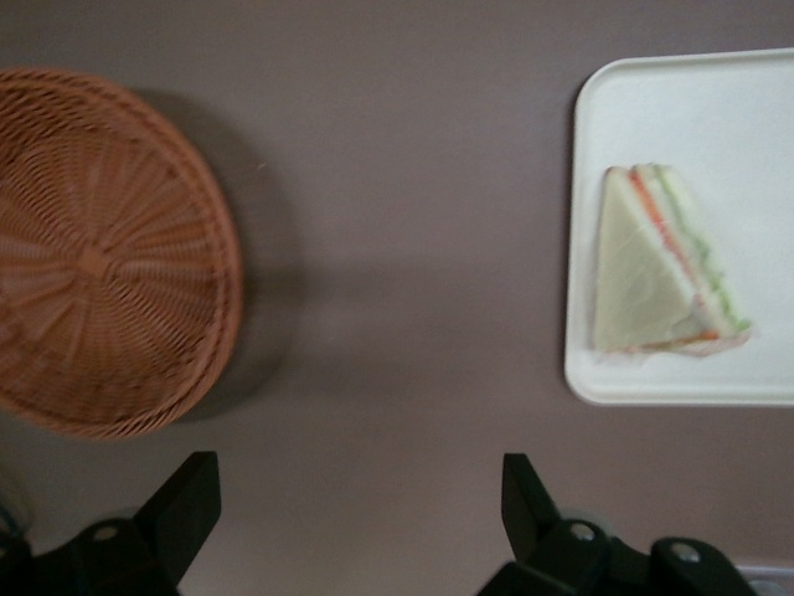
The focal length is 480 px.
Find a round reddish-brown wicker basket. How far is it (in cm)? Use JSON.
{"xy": [107, 255], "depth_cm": 41.1}
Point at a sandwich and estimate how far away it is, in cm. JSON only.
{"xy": [665, 268], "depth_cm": 32.6}
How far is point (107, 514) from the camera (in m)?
0.498
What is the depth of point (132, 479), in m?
0.484
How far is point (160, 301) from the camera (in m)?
0.416
